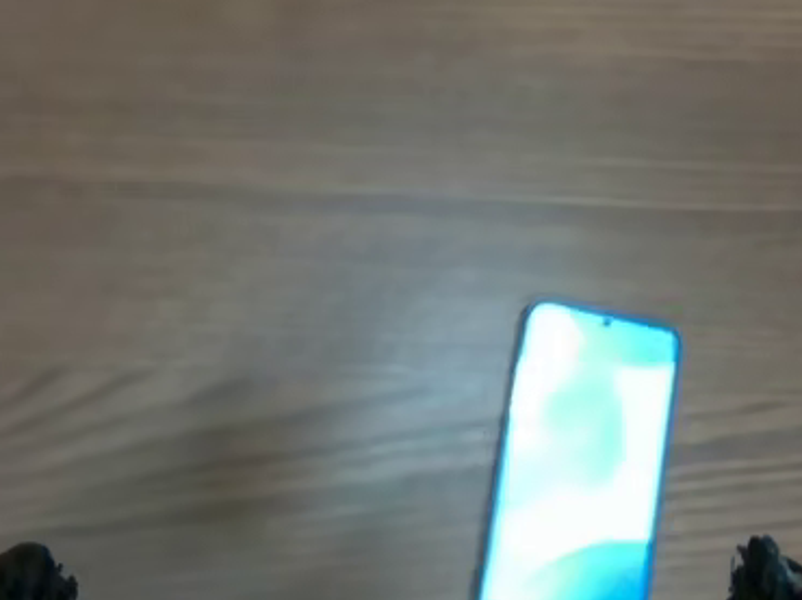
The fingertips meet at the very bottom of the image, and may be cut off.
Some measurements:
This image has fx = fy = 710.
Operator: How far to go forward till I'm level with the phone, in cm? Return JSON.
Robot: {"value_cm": 20.2}
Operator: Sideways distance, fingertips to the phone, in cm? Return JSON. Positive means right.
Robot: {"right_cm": 8.3}
